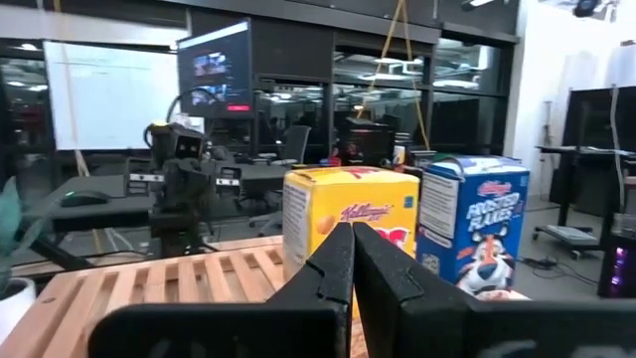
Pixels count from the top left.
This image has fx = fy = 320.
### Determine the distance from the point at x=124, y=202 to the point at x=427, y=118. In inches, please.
The straight-line distance between the point at x=124, y=202 and the point at x=427, y=118 is 154.5 inches.

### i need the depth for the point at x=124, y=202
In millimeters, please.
The camera is separated from the point at x=124, y=202 by 973 millimeters.

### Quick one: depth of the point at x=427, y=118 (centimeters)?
The z-distance from the camera to the point at x=427, y=118 is 425.0 centimeters.

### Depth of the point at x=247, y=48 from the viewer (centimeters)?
From where the picture was taken, the point at x=247, y=48 is about 113.9 centimeters away.

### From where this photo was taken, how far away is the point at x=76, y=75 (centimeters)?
Seen from the camera, the point at x=76, y=75 lies at a depth of 283.6 centimeters.

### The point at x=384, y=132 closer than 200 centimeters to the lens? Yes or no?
no

